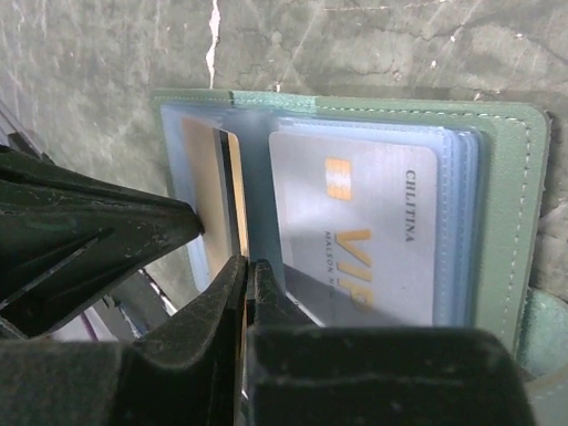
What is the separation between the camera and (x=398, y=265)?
0.110 meters

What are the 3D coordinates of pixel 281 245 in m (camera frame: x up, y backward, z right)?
(-0.011, -0.145, -0.001)

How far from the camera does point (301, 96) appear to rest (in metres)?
0.133

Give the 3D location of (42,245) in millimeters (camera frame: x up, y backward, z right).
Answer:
(-12, -155, -88)

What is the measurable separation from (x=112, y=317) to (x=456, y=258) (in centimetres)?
32.9

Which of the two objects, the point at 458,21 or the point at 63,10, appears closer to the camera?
the point at 458,21

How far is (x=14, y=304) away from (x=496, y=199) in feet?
0.533

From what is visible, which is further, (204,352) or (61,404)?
(204,352)

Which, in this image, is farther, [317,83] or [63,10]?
[63,10]

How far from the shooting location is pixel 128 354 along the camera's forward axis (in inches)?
1.40

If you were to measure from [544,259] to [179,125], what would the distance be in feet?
0.449

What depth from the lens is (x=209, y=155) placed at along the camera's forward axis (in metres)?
0.162

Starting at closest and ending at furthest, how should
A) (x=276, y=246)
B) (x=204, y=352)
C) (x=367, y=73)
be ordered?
1. (x=204, y=352)
2. (x=367, y=73)
3. (x=276, y=246)

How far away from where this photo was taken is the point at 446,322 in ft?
0.348

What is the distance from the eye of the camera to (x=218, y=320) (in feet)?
0.300

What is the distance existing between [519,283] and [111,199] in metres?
0.139

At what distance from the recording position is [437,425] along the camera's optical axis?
30 mm

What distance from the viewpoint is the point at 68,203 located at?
15.2cm

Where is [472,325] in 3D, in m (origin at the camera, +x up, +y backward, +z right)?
(-0.027, -0.106, 0.045)

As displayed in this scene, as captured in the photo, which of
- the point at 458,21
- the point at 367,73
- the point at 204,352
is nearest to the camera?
the point at 204,352

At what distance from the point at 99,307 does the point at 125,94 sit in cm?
23.8

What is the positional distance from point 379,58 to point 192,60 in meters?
0.089

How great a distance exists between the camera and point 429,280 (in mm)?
105
